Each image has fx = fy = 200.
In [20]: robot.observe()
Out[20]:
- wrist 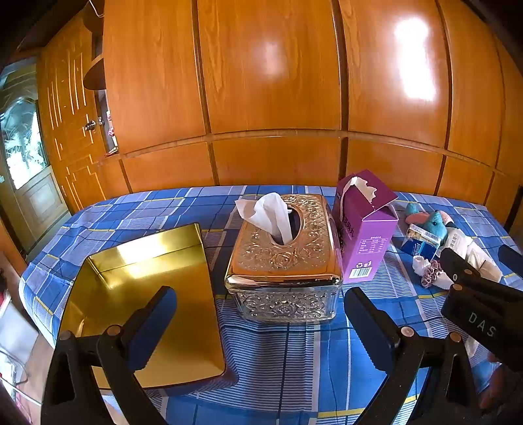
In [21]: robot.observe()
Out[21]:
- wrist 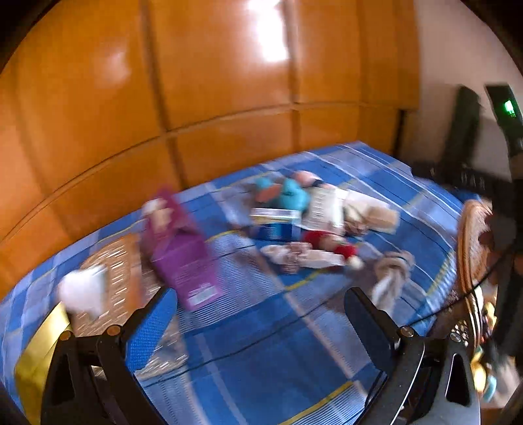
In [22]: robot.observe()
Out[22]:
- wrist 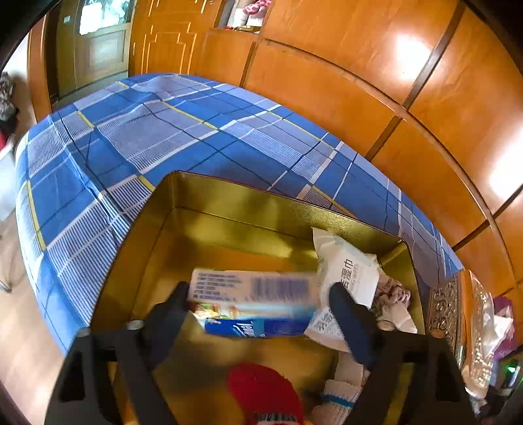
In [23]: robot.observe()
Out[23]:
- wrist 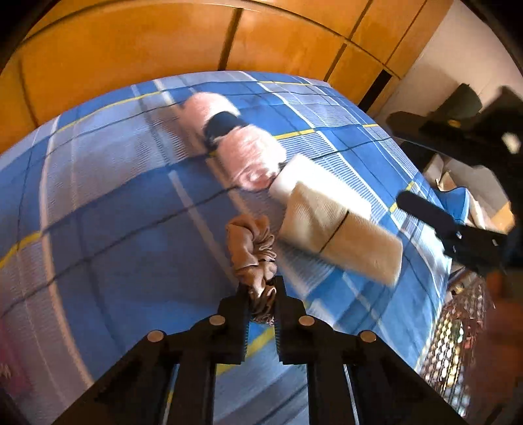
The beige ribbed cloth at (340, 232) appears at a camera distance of 15cm.
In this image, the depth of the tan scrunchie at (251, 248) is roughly 12cm.
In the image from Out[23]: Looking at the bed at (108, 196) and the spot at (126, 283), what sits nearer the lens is the spot at (126, 283).
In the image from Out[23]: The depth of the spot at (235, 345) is 7cm.
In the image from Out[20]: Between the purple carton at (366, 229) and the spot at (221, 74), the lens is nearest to the purple carton at (366, 229).
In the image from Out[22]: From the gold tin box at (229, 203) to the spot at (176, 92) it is 38cm.
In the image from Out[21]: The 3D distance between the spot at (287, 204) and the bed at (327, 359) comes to 26cm.
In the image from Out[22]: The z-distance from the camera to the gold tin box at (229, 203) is 19cm.
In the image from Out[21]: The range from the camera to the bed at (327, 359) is 19cm.
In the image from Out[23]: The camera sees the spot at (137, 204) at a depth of 14cm.
